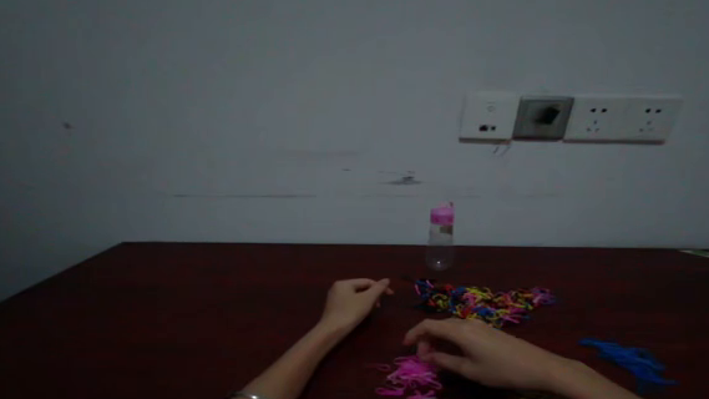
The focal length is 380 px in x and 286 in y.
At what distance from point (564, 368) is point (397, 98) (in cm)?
56.0

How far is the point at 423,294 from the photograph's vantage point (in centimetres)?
52.2

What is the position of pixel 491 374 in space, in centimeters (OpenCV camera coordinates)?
(11.1, 18.6, 27.9)

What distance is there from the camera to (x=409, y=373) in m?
0.35

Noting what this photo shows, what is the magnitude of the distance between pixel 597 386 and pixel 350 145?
569 millimetres

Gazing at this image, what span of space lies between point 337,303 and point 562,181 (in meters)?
0.49

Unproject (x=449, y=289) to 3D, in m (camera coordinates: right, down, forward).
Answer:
(0.138, 0.172, 0.528)

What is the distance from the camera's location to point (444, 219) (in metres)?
0.58

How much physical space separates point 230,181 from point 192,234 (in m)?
0.15

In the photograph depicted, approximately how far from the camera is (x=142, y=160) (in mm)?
731

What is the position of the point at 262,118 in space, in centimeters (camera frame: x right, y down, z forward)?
(-15.0, -17.3, 69.9)

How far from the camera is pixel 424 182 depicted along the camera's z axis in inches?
27.54

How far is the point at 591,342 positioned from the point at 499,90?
0.49 m

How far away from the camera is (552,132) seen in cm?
62.8

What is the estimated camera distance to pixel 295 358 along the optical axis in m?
0.34

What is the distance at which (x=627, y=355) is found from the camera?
0.36m

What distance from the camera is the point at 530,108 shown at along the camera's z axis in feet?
2.02
